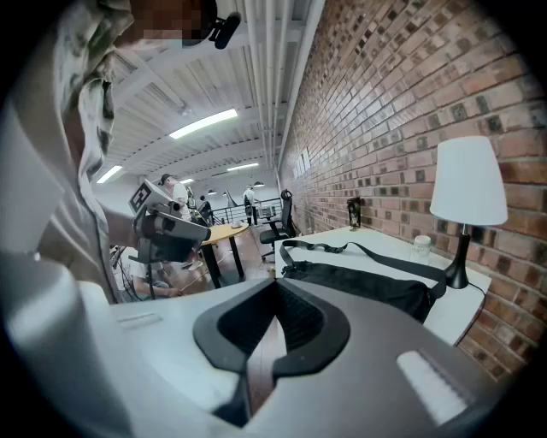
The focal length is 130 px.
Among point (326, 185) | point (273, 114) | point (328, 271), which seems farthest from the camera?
point (273, 114)

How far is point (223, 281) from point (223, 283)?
7.3cm

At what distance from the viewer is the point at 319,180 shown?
1.467 m

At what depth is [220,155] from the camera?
164.25 inches

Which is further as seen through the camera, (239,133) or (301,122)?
(239,133)

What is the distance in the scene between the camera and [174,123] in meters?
2.034

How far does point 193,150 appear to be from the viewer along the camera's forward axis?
3.816 meters

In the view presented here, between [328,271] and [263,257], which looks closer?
[328,271]

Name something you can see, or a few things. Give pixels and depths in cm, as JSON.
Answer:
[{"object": "bag", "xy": [358, 287], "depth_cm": 24.8}]

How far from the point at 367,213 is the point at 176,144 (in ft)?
13.341

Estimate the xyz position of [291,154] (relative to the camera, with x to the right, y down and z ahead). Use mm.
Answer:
(363, -1413, 2805)

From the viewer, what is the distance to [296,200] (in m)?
3.355

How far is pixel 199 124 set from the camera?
1628mm

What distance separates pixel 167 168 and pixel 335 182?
5980 mm

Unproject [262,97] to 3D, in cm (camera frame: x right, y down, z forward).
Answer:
(-20.8, -195.2, 169.5)

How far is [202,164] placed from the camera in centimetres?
423.5

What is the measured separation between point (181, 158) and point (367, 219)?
585.4 cm

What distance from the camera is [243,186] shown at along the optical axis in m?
4.865
